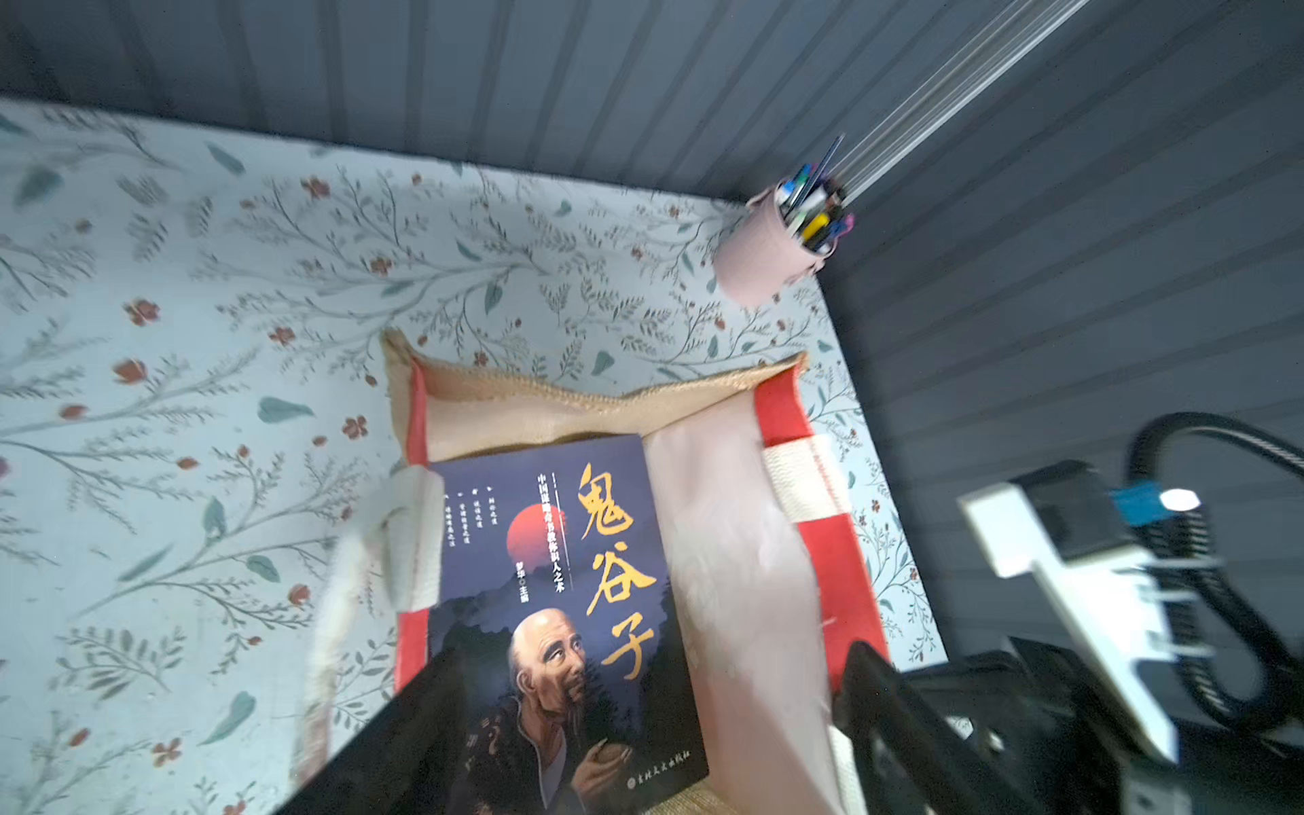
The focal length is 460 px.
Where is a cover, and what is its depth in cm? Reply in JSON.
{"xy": [554, 615], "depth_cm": 26.0}
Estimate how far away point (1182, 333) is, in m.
0.402
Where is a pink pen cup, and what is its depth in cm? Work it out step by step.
Pixel: (763, 259)
Opposite edges: (724, 291), (787, 232)
Apparent size = sqrt((787 - 724)^2 + (291 - 232)^2) = 86 px
True size: about 10.3 cm
Distance from the camera = focal length * true size / apparent size = 460 * 10.3 / 86 = 55.1 cm
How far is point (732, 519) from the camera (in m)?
0.267
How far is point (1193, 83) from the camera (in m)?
0.383
